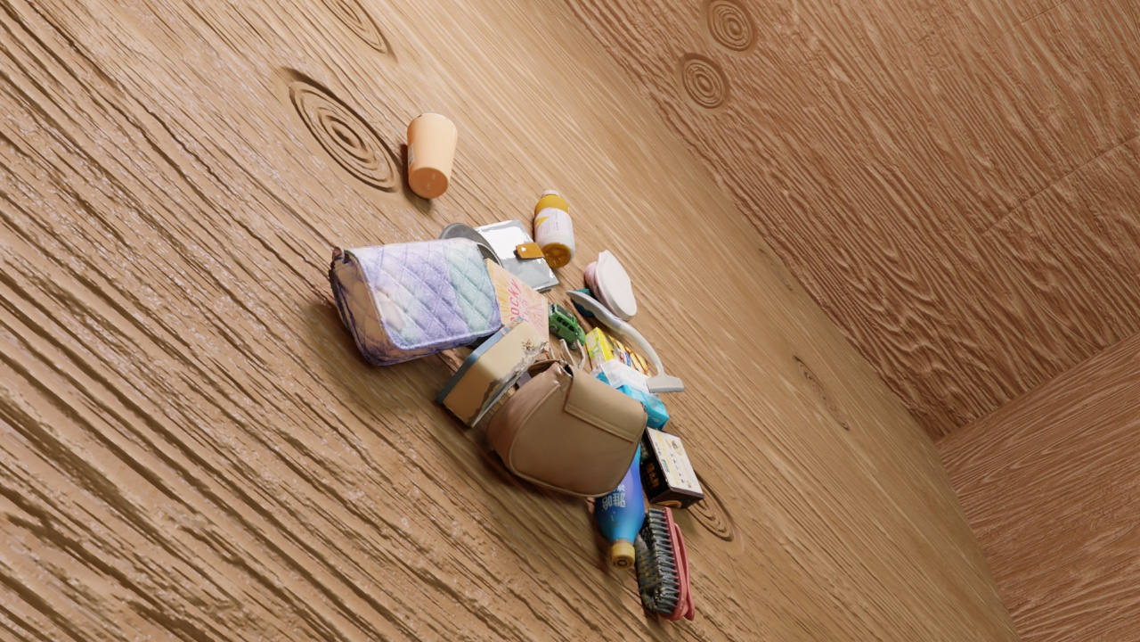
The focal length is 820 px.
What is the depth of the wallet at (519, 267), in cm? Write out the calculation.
Edges: (495, 223), (547, 291)
Physical size parallel to the image plane: about 12.9 cm
Size in the image = sqrt((547 - 495)^2 + (291 - 223)^2) = 86 px
Depth = focal length * physical size / size in the image = 820 * 12.9 / 86 = 123.0 cm
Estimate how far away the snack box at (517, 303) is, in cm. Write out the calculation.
Edges: (485, 259), (545, 347)
Physical size parallel to the image plane: about 14.6 cm
Size in the image = sqrt((545 - 485)^2 + (347 - 259)^2) = 107 px
Depth = focal length * physical size / size in the image = 820 * 14.6 / 107 = 111.9 cm
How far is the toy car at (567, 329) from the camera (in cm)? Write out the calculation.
Edges: (548, 313), (585, 342)
Physical size parallel to the image plane: about 7.4 cm
Size in the image = sqrt((585 - 548)^2 + (342 - 313)^2) = 47 px
Depth = focal length * physical size / size in the image = 820 * 7.4 / 47 = 129.1 cm
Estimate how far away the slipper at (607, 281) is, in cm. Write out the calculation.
Edges: (591, 262), (635, 315)
Physical size parallel to the image plane: about 12.6 cm
Size in the image = sqrt((635 - 591)^2 + (315 - 262)^2) = 69 px
Depth = focal length * physical size / size in the image = 820 * 12.6 / 69 = 149.7 cm
